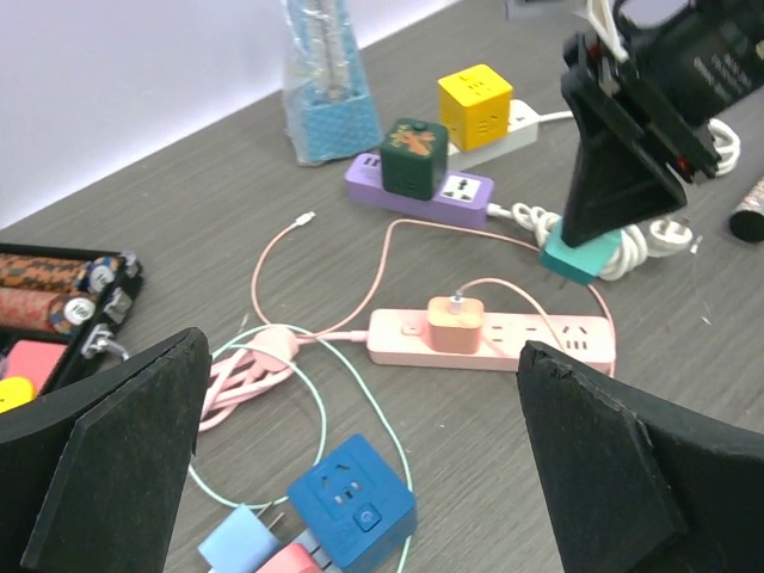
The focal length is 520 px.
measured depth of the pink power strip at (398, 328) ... 44.8cm
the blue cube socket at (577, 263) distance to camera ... 35.4cm
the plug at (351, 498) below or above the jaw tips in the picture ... Below
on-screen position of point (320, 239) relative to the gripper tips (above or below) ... Above
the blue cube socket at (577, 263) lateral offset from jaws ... Right: 14.3cm
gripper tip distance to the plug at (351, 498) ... 19.2cm
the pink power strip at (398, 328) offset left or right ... Right: 2.4cm
